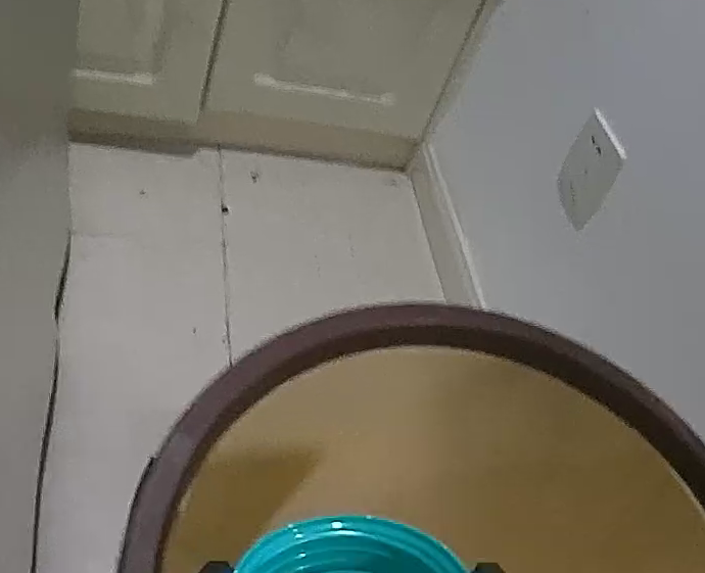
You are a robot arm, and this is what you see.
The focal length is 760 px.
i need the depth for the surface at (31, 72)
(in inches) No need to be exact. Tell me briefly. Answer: I'd say 22 inches.
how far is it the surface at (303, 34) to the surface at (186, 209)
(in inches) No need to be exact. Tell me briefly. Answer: Estimated: 11 inches.
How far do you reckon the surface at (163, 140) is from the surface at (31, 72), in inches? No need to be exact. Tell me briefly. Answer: ~21 inches
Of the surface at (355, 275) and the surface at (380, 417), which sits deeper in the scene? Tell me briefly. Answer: Probably the surface at (355, 275).
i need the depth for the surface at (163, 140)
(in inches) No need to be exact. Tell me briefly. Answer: 43 inches or so.
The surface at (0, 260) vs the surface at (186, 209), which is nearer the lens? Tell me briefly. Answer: The surface at (0, 260) sits closer.
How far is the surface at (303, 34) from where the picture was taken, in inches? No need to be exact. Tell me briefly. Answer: 40 inches, roughly.
